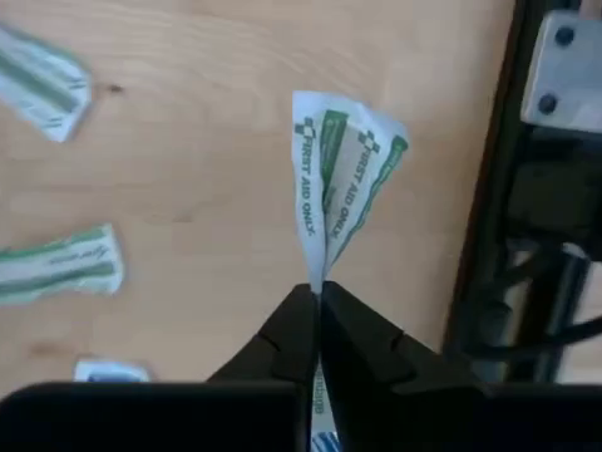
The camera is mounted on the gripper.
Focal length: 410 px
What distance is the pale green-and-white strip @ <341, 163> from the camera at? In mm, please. Approximately 111 millimeters
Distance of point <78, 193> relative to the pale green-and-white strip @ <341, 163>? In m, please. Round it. Approximately 0.13 meters
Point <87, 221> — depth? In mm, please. Approximately 184 millimeters
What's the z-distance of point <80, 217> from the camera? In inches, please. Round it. Approximately 7 inches
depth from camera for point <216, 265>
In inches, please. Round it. Approximately 8 inches
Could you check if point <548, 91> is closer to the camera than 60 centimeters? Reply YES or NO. YES
